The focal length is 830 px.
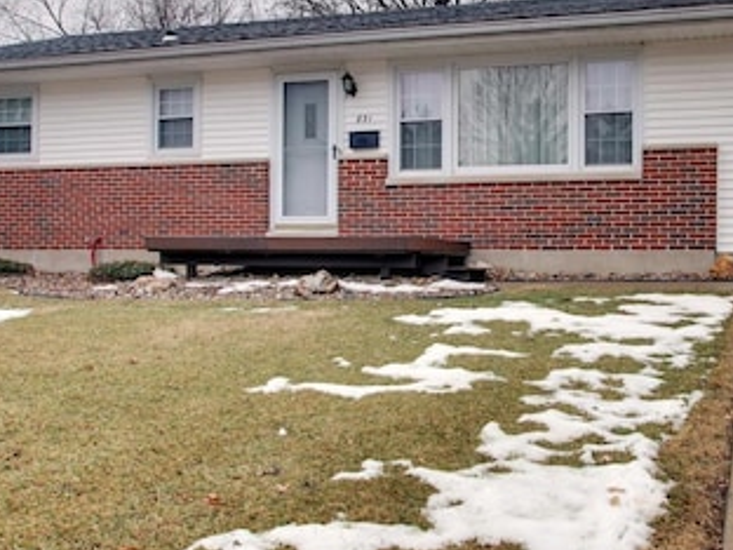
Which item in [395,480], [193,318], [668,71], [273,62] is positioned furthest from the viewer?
[273,62]

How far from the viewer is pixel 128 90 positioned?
12.4 metres

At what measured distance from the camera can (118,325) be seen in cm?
667

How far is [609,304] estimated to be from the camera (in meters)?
6.87

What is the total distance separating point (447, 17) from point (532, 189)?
2616mm

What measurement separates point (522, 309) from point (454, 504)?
164 inches

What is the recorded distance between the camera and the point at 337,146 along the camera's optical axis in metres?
11.1

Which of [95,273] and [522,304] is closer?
[522,304]

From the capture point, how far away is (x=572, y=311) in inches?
260

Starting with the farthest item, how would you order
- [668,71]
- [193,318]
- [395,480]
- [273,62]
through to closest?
[273,62]
[668,71]
[193,318]
[395,480]

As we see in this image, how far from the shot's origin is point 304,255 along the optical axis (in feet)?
33.3

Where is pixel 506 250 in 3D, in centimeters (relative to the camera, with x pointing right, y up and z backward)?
(172, 30, -1013)

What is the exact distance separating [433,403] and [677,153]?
6472mm

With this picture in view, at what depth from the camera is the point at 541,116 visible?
995 centimetres

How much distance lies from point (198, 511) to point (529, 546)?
1.08m

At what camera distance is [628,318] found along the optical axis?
6118 mm

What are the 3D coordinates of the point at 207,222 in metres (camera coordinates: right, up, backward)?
(-2.11, 0.75, -11.93)

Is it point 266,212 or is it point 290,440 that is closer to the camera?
point 290,440

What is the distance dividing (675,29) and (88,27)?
102ft

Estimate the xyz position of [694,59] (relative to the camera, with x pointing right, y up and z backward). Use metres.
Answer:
(3.82, 2.52, -9.16)

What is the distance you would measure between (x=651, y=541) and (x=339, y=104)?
365 inches

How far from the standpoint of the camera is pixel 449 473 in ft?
10.1

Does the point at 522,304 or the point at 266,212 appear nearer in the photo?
the point at 522,304
